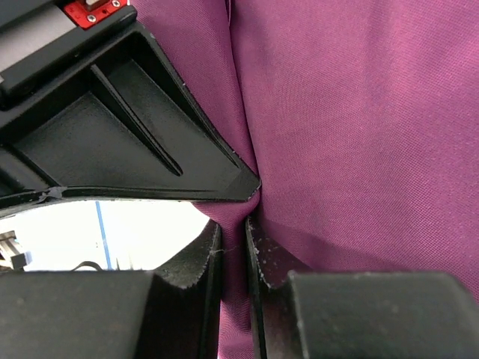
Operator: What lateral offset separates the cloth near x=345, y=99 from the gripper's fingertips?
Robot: 41 mm right
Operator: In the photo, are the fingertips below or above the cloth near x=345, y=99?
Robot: below
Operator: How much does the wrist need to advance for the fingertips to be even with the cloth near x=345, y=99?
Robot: 11 mm
